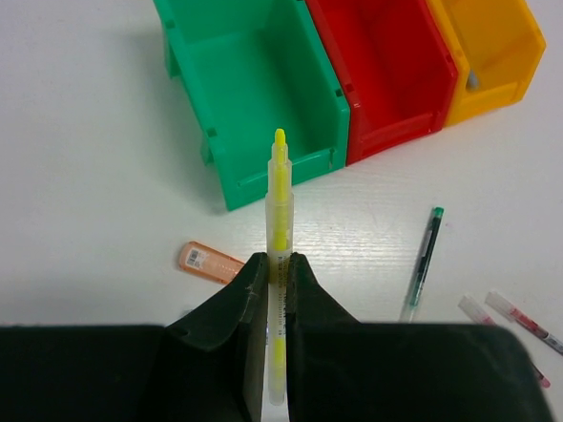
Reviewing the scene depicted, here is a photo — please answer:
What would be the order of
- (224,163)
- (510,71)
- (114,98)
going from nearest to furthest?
(224,163), (114,98), (510,71)

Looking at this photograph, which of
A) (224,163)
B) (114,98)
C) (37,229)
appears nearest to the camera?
(224,163)

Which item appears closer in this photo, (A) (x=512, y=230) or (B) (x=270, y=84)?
(B) (x=270, y=84)

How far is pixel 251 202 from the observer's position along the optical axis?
35.7 cm

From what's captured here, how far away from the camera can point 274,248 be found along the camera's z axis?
137 millimetres

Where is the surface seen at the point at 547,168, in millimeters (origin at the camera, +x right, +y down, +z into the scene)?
(331, -53, 450)

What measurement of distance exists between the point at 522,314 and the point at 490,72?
0.279 metres

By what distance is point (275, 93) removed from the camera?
37.7cm

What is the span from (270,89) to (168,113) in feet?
0.336

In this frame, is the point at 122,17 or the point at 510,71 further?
the point at 510,71

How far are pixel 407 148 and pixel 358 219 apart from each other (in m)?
0.102

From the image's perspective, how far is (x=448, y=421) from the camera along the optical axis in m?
0.029

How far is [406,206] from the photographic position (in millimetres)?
396

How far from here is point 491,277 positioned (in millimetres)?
407

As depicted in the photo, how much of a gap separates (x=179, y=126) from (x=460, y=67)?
266 millimetres

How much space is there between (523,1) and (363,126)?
20.5 centimetres

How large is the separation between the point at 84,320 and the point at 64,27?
261mm

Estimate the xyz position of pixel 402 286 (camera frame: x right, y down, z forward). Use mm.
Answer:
(125, 79, 380)

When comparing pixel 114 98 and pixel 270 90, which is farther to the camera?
pixel 270 90

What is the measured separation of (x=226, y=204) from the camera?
319mm

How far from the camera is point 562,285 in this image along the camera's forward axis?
0.428 m

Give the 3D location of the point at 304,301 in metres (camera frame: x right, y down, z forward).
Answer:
(0.006, 0.023, 0.093)

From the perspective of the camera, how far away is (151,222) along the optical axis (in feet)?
1.095
